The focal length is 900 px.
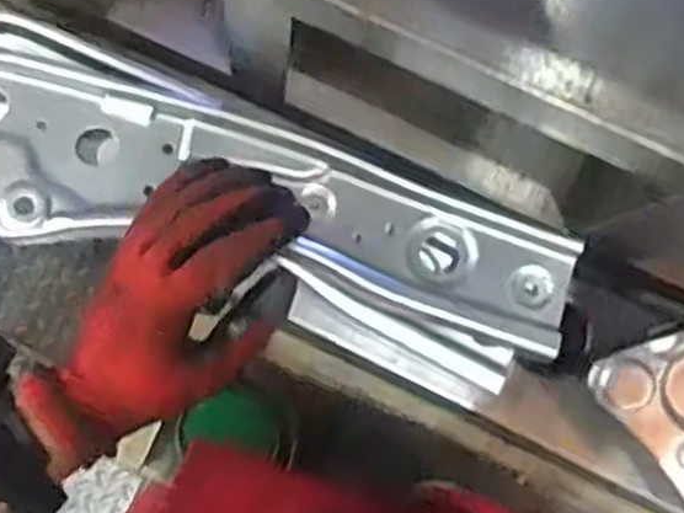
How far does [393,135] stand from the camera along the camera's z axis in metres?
0.604

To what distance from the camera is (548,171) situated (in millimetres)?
592

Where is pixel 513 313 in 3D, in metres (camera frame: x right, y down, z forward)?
(0.102, 0.033, 0.571)

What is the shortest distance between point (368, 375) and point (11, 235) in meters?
0.250

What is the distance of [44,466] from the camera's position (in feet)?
1.417

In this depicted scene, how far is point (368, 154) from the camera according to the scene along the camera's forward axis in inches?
23.97

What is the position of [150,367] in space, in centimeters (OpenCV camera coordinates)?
(-9.1, 5.2, 42.2)

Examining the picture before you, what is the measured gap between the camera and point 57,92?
1.841ft

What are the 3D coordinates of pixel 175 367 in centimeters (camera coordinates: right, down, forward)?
(-8.0, 5.2, 42.7)

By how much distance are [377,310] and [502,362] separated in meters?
0.083

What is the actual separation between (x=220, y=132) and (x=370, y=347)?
0.170 metres

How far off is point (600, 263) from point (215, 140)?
0.866 feet

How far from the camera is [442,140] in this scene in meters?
0.600

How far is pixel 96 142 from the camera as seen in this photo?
0.560 m

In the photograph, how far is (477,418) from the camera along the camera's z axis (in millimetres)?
620

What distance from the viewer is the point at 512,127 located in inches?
23.13

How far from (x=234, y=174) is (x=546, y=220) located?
0.230 m

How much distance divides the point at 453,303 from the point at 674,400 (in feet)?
0.442
